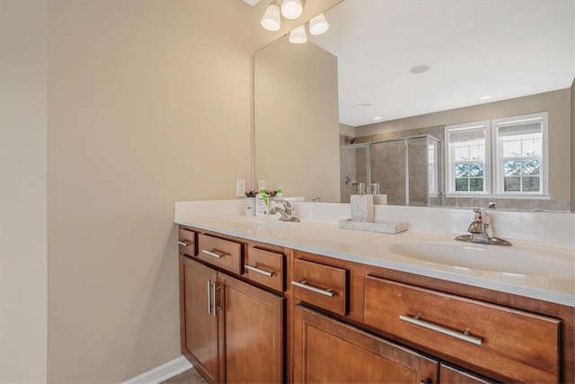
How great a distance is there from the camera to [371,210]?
1.32m

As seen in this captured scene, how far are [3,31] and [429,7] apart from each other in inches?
73.8

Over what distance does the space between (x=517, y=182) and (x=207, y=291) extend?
1.37m

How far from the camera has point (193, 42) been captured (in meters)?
1.69

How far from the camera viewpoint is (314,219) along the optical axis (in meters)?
1.62

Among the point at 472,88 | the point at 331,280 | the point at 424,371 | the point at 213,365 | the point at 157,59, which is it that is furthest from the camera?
the point at 157,59

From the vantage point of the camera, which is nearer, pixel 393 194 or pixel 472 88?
pixel 472 88

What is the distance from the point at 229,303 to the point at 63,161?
3.24 feet

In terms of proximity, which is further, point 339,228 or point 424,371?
point 339,228

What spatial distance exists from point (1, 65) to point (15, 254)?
2.76ft

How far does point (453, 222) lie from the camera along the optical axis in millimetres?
1103

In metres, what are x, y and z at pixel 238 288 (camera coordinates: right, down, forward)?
(-0.21, 0.40, 1.16)

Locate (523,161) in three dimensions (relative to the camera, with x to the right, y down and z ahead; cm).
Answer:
(84, -11, 99)

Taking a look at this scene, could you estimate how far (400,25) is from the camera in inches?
51.6

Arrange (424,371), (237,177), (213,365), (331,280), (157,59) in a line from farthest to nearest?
(237,177) → (157,59) → (213,365) → (331,280) → (424,371)

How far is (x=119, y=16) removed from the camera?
1.42 meters

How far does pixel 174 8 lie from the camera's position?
63.6 inches

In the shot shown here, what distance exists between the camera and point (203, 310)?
4.56 ft

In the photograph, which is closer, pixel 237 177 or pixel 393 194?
pixel 393 194

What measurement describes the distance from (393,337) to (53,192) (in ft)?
4.79

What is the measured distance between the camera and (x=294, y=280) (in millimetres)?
938

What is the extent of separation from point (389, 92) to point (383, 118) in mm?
126

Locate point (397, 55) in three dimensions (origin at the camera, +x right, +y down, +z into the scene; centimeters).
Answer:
(52, -65, 131)
